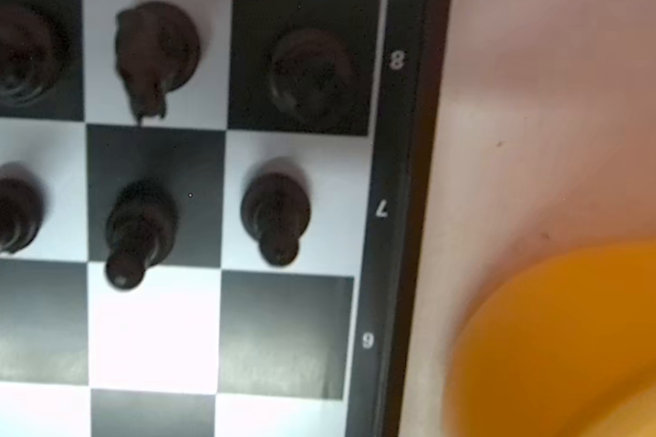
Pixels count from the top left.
Which side edge, right or left, would the black pawn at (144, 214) leave the frame through if it took the longest horizontal path out? Answer: Right.
Viewed in portrait after an anticlockwise quarter-turn, does the black pawn lie toward the top or bottom? Answer: Bottom.
